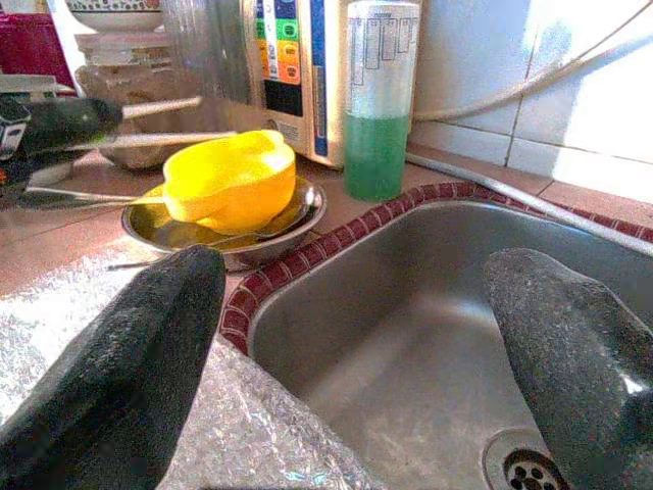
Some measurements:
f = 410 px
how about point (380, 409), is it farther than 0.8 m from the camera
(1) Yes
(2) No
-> 2
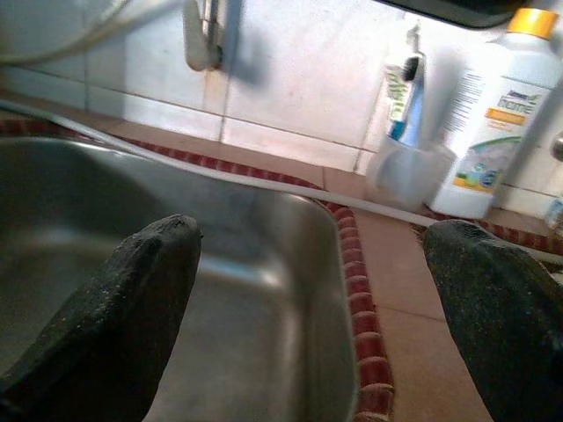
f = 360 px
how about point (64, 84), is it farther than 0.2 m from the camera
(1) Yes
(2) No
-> 1
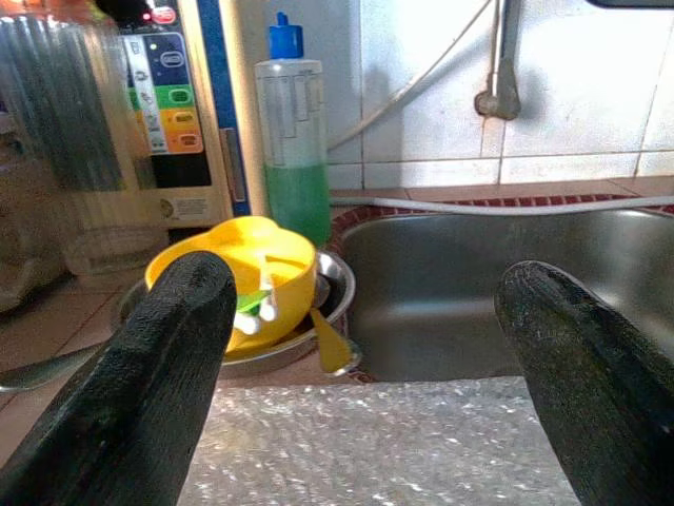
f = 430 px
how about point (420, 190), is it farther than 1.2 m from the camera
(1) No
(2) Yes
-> 1
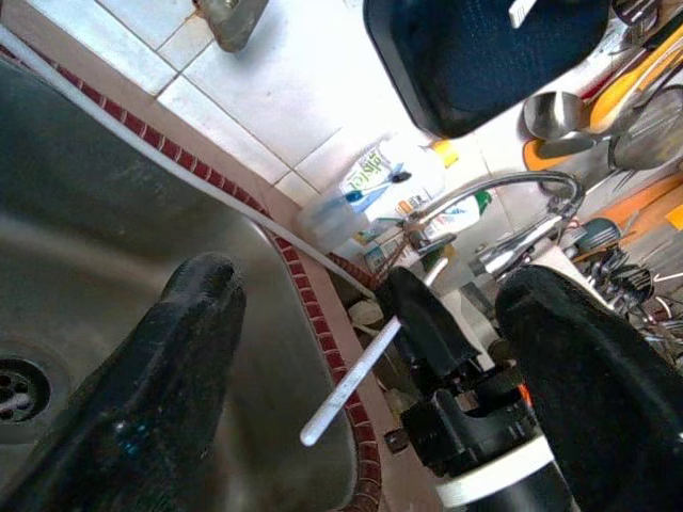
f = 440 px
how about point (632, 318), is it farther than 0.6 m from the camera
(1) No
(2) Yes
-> 2
